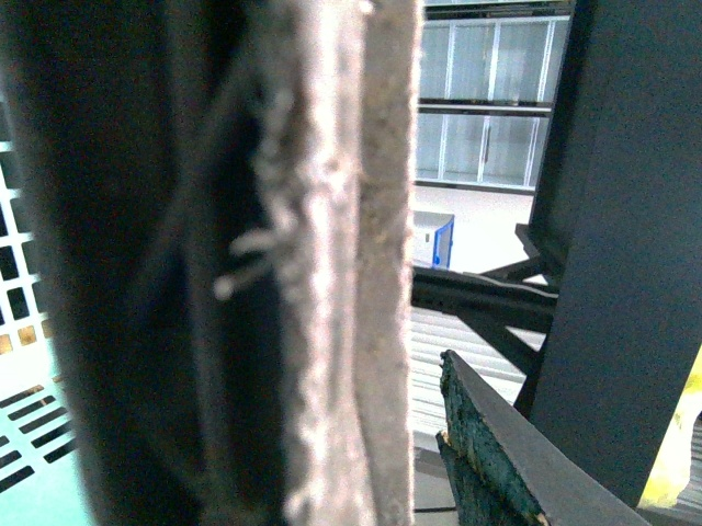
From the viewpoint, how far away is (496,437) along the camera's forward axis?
72 mm

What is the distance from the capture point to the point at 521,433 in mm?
72

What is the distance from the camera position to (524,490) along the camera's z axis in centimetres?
6.5

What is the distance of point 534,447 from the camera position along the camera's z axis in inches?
2.72

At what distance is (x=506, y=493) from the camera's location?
70 mm

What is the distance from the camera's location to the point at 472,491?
80 mm

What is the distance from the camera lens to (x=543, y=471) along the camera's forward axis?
0.065 meters

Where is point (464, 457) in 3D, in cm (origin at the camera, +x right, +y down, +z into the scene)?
(2.2, 3.6, 8.4)

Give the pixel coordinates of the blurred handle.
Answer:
(324, 275)

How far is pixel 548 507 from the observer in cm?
6.0

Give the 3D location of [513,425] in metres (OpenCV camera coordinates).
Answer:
(0.028, 0.027, 0.074)
